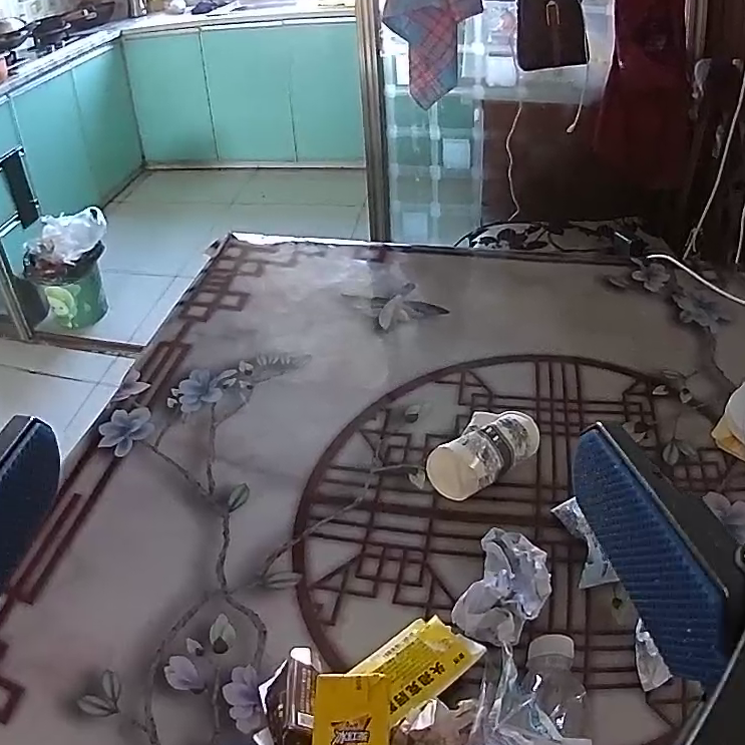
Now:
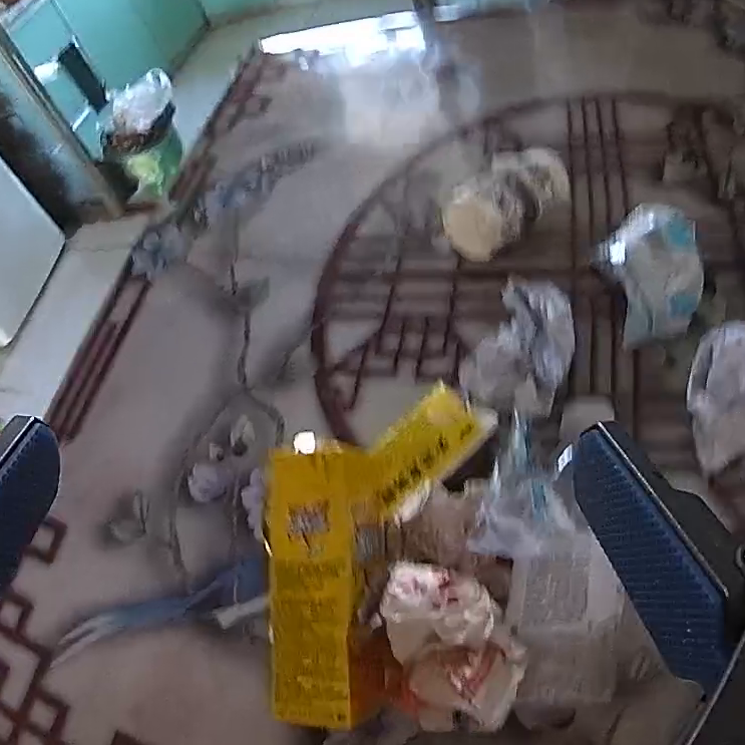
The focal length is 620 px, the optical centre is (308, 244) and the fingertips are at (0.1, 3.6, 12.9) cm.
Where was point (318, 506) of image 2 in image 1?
[360, 721]
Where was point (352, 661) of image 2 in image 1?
out of view
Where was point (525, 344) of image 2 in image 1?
[508, 587]
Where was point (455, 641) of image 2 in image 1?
out of view
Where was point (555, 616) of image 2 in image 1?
out of view
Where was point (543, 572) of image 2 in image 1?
out of view
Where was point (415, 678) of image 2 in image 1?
out of view
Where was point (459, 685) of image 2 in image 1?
out of view
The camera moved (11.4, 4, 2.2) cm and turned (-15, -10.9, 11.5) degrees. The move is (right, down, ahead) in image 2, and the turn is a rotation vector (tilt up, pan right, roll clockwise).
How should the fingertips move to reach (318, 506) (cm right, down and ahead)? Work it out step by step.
Same point in image 1: (360, 721)
Lens distortion: too large to triangulate
Depth ≈ 26.3 cm
Right of the camera ≈ 0.5 cm
Down from the camera ≈ 11.9 cm
Offset = (right, down, depth) − fingertips = (0.5, 11.9, 26.3) − (0.1, 3.6, 12.9) = (0.4, 8.3, 13.4) cm
Would the fingertips close on that exact spot? no
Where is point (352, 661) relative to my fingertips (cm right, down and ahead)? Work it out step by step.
Same point in image 1: out of view, so can't triangulate
Depth ≈ 22.5 cm
Right of the camera ≈ 1.9 cm
Down from the camera ≈ 18.2 cm
Offset = (right, down, depth) − fingertips = (1.9, 18.2, 22.5) − (0.1, 3.6, 12.9) = (1.8, 14.6, 9.6) cm
Would the fingertips close on that exact spot? no
